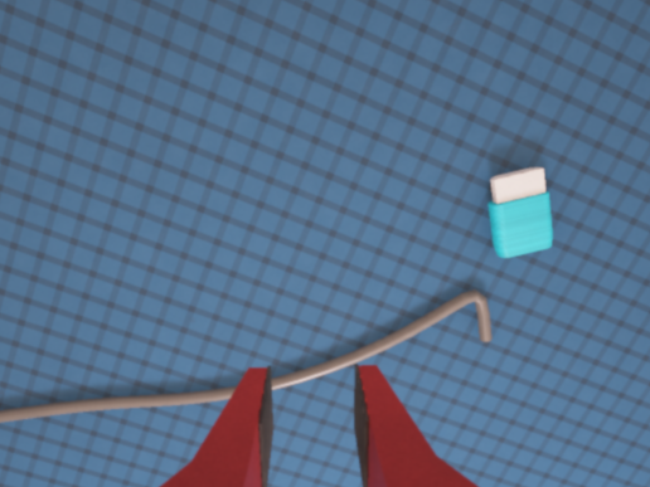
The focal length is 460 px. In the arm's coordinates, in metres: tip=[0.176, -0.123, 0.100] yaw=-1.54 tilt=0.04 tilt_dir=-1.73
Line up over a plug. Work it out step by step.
Plug: at (520, 213)
Where the gripper would land: (301, 244)
Error right in the picture ≈ 0.106 m
Error up in the picture ≈ 0.016 m
Picture right, in the arm's axes = (cos(yaw), sin(yaw)) = (cos(-1.54), sin(-1.54)) = (0.031, -1.000)
Picture up, in the arm's axes = (-sin(yaw), cos(yaw)) = (1.000, 0.031)
Move = error right · picture right + error up · picture up = 0.106 · (0.031, -1.000) + 0.016 · (1.000, 0.031) = (0.019, -0.106) m
Target = tip + move = (0.176, -0.123) + (0.019, -0.106) = (0.195, -0.229) m
Length of the move = √(0.019² + (-0.106)²) = 0.108 m
Lined up already (within 0.02 m)? 0.108 ≥ 0.02, so no
